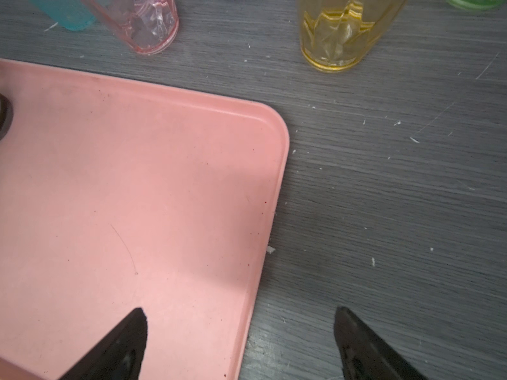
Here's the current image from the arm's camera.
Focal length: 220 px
Operator: In which horizontal direction in the image must the short pink faceted tumbler at (144,21) be moved to line up with the gripper?
Robot: right
Operator: Should the gripper move right or left so that it ends up farther from the salmon-pink tray at (133,174)?
Robot: right
Operator: In the picture, does the path from the short pink faceted tumbler at (144,21) to the salmon-pink tray at (133,174) go down or up?
Robot: down
